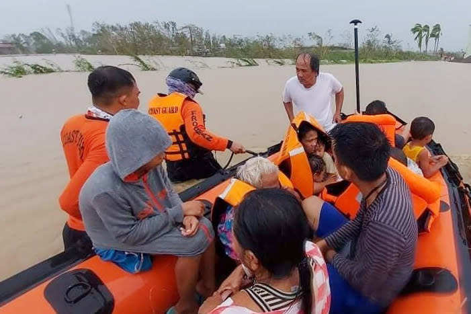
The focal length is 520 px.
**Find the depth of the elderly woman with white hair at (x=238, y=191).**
From the viewpoint of this photo, the elderly woman with white hair at (x=238, y=191) is 2.601 meters away.

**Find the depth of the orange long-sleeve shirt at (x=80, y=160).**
From the viewpoint of this photo, the orange long-sleeve shirt at (x=80, y=160) is 2.839 meters away.

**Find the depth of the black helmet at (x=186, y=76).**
From the viewpoint of this photo, the black helmet at (x=186, y=76) is 4.033 meters away.

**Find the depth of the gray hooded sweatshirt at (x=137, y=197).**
From the viewpoint of this photo, the gray hooded sweatshirt at (x=137, y=197) is 2.496 meters away.

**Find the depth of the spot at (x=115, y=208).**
From the viewpoint of this photo, the spot at (x=115, y=208) is 2.409 meters away.

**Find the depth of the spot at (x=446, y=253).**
From the viewpoint of this photo, the spot at (x=446, y=253) is 2.627 meters away.

